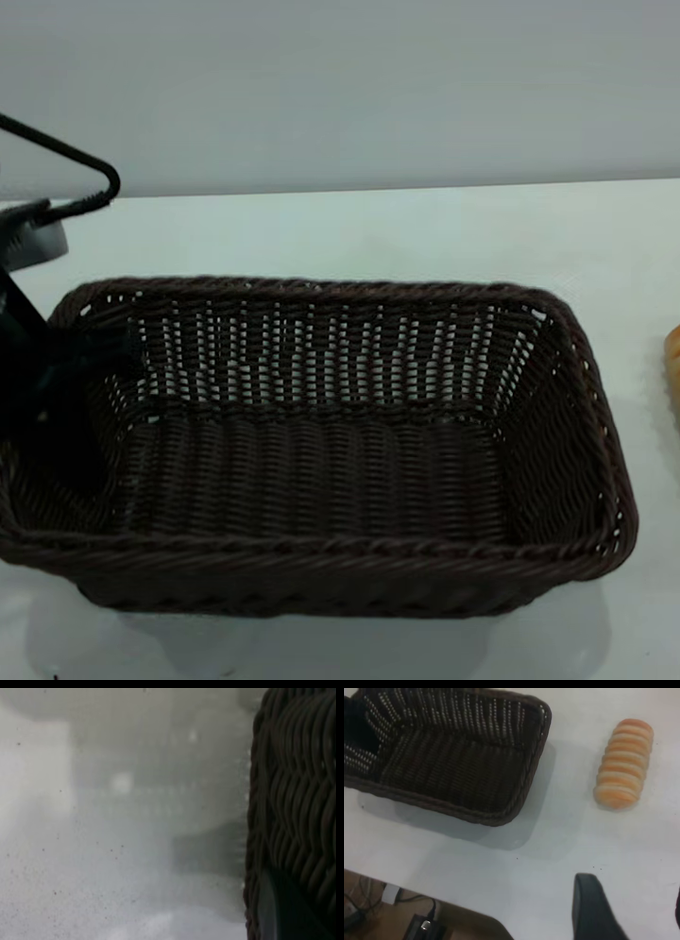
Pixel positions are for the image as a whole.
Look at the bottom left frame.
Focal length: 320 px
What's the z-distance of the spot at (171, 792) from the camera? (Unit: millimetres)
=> About 161 millimetres.
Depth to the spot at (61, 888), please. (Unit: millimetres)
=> About 159 millimetres from the camera.
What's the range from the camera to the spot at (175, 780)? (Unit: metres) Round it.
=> 0.16 metres or so.
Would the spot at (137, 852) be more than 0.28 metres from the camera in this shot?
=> No.
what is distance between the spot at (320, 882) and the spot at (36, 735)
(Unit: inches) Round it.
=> I'd say 5 inches.
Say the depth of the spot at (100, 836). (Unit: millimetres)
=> Roughly 157 millimetres from the viewpoint.
